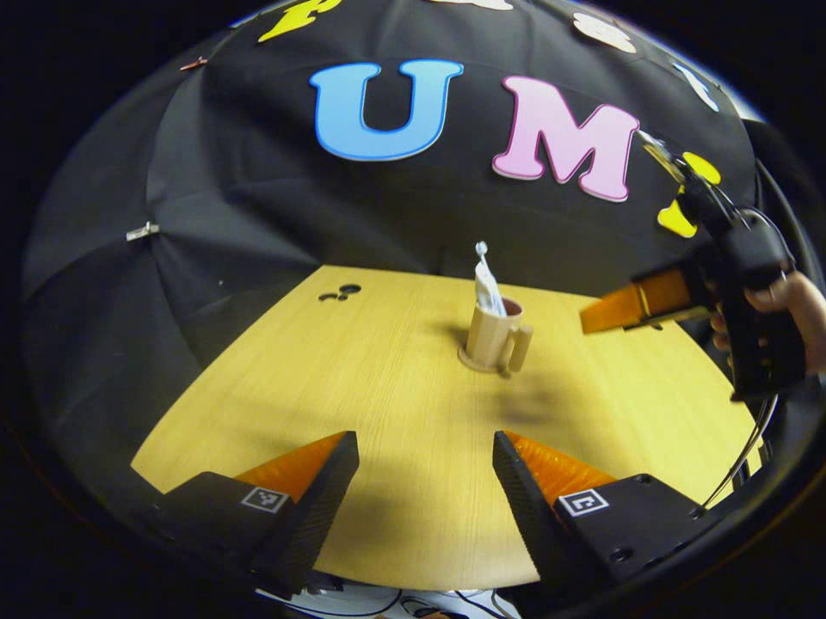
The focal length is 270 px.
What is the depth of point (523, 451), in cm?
11.8
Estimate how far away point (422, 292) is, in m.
0.672
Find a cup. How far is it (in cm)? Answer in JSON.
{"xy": [496, 345], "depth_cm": 40.4}
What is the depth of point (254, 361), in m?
0.380
